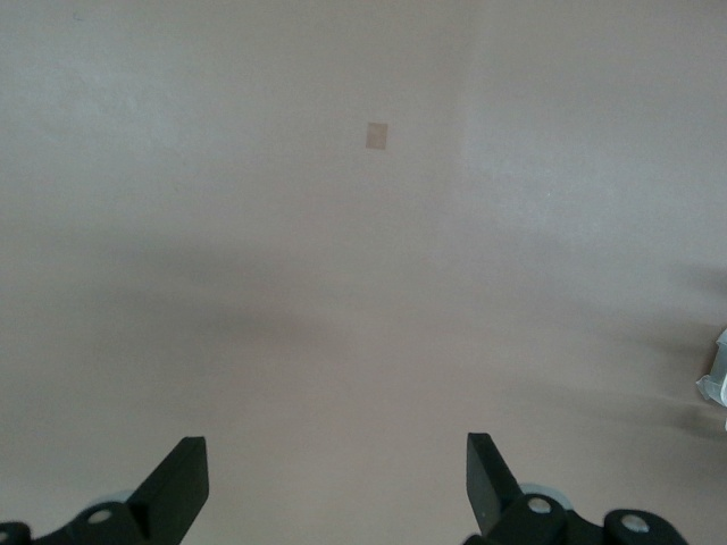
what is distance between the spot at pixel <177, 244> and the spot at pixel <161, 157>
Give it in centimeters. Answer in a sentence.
A string stretched from the spot at pixel <177, 244> to the spot at pixel <161, 157> would measure 10.7 centimeters.
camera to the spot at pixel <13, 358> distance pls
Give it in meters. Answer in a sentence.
The spot at pixel <13, 358> appears at a camera distance of 0.572 meters.
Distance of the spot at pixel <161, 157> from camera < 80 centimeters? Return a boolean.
True
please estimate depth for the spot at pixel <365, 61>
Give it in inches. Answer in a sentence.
The distance between the lens and the spot at pixel <365, 61> is 20.1 inches.
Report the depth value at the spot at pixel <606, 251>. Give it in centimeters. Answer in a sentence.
In camera coordinates, the spot at pixel <606, 251> has a depth of 53.8 centimeters.
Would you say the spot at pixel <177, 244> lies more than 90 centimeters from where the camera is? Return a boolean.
False
